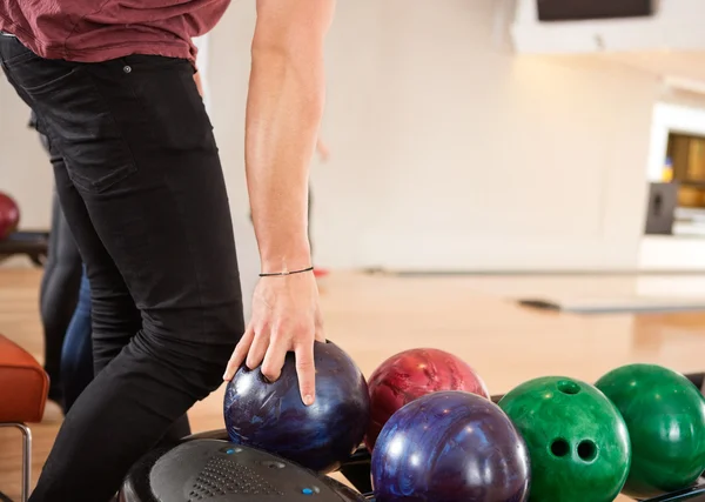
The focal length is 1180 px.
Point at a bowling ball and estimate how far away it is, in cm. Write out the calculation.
Location: (297, 420)
Opposite edges: (225, 414), (369, 407)
Span in the image = √((369 - 225)² + (414 - 407)²) = 144 px
Physical span ≈ 21.9 cm
Distance from the camera = focal length · physical span / span in the image = 1180 · 21.9 / 144 = 179.5 cm
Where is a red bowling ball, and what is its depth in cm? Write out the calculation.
Location: (416, 383)
Opposite edges: (370, 401), (467, 363)
Span in the image = √((467 - 370)² + (401 - 363)²) = 104 px
Physical span ≈ 17.5 cm
Distance from the camera = focal length · physical span / span in the image = 1180 · 17.5 / 104 = 198.6 cm
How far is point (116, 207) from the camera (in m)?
1.742
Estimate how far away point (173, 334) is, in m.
1.788
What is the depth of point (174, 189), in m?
1.739
